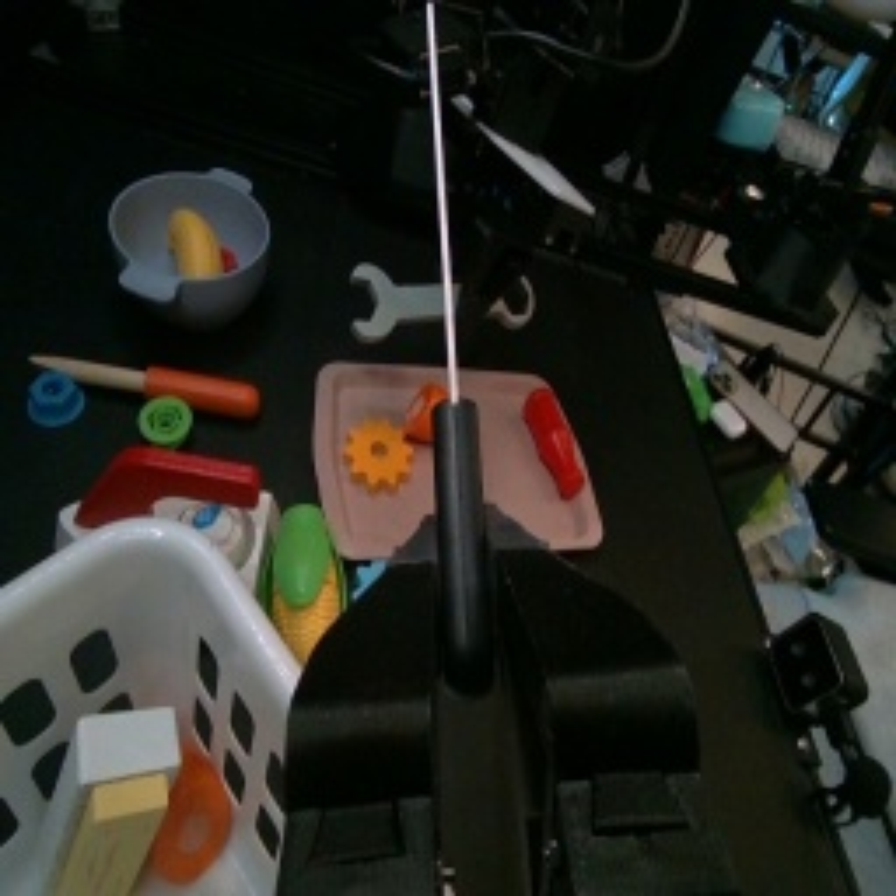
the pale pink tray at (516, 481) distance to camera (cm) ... 44.0
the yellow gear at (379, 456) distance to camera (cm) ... 40.8
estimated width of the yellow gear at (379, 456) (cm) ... 4.8
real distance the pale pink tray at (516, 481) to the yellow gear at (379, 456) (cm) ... 11.1
